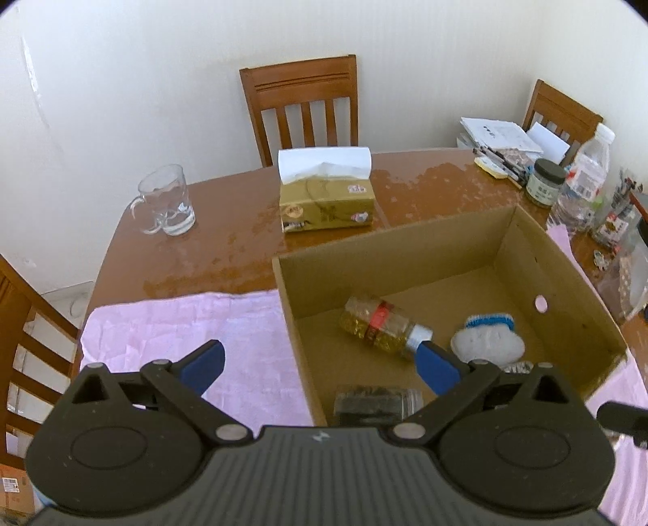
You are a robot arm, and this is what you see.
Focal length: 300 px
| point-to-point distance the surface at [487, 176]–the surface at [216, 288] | 549 mm. |
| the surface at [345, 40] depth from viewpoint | 786 mm. |
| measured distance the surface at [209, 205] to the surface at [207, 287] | 190 mm. |
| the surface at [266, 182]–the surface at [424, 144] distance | 891 mm. |
